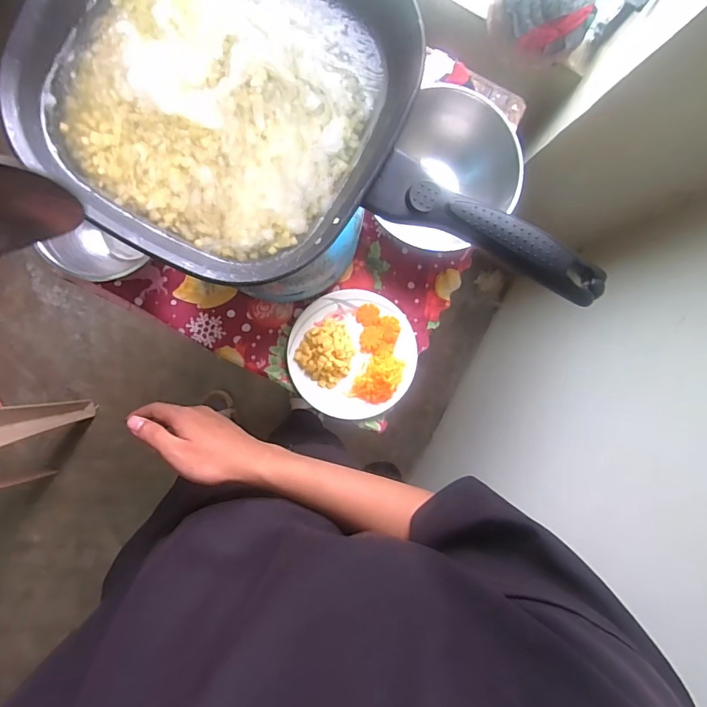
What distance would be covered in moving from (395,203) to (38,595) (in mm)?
1682

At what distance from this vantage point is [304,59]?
1.166 feet

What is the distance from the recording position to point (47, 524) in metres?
1.366

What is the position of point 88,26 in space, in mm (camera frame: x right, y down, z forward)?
(-213, -262, 346)

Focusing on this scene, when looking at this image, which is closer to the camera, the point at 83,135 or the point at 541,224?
the point at 83,135

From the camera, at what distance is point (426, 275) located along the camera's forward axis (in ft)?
2.421

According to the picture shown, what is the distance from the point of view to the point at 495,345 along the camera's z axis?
124.7cm

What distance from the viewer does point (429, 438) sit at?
56.38 inches

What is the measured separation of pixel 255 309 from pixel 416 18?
1.566ft

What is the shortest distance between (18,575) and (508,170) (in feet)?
5.679

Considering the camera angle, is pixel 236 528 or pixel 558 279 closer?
pixel 558 279

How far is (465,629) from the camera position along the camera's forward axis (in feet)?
0.707

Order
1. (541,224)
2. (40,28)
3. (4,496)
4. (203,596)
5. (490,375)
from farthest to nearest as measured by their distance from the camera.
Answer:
(4,496) > (490,375) > (541,224) > (40,28) > (203,596)

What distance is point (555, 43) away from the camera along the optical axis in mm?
732

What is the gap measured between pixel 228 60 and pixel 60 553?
5.220 ft

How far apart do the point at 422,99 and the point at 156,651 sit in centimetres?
67.6

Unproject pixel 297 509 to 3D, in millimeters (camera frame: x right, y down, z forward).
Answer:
(-52, 144, 400)

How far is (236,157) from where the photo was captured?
0.354 m

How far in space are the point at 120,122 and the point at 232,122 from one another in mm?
90

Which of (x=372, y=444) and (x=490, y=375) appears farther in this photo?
(x=372, y=444)

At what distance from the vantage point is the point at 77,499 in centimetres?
139.8

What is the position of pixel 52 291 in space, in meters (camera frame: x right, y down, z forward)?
(-0.920, -0.190, 1.318)

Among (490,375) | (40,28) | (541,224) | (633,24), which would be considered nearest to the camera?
(40,28)
